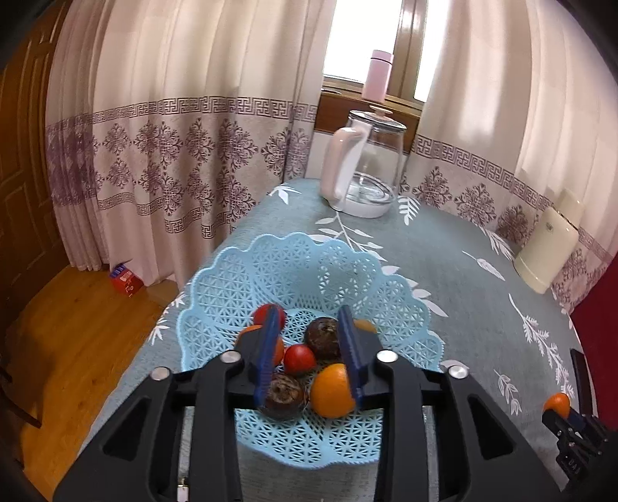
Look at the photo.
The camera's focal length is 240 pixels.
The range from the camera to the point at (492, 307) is 29.0cm.
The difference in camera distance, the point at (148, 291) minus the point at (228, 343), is 82.1cm.
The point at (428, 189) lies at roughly 56.8cm from the camera.
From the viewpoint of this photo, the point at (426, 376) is 6.7cm away.
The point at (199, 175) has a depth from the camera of 63.0cm.
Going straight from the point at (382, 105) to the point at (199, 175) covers 55.5cm.
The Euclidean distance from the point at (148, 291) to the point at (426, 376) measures 126.4cm.
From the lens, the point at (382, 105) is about 52.2cm away.
